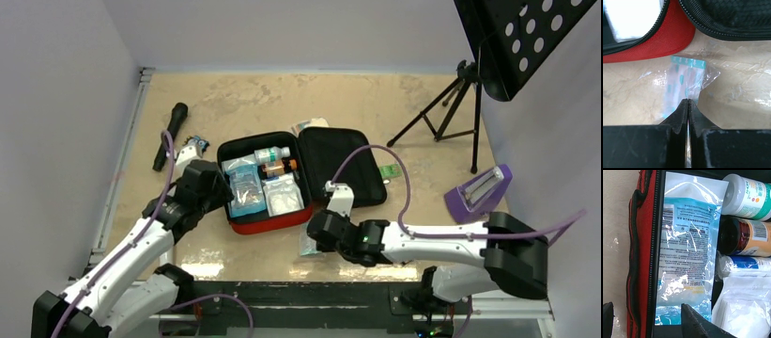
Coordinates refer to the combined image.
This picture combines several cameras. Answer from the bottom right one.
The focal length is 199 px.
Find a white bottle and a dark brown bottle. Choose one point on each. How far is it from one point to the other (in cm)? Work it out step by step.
White bottle: pixel (756, 194), depth ≈ 22.1 cm
Dark brown bottle: pixel (753, 237), depth ≈ 22.4 cm
Difference across the image ≈ 4.8 cm
Depth difference = 22.4 − 22.1 = 0.3 cm
Distance = √(difference across the image² + depth difference²) = √(4.8² + 0.3²) = 4.8 cm
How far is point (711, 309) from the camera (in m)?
0.256
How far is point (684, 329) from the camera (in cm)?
13.2
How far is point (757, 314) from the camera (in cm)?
25.6
